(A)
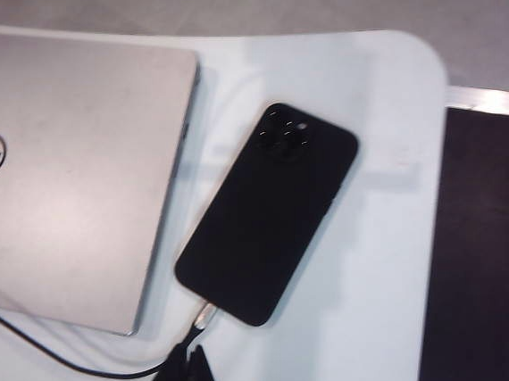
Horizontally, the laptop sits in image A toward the left.
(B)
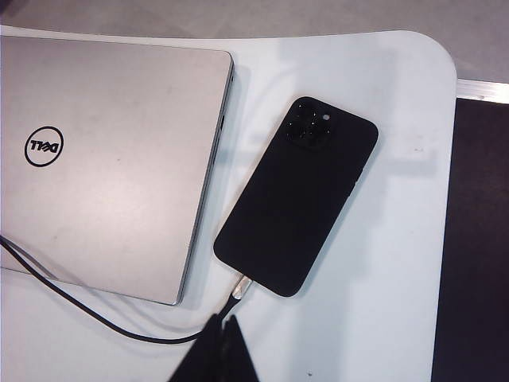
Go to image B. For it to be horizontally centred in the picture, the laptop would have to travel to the right.
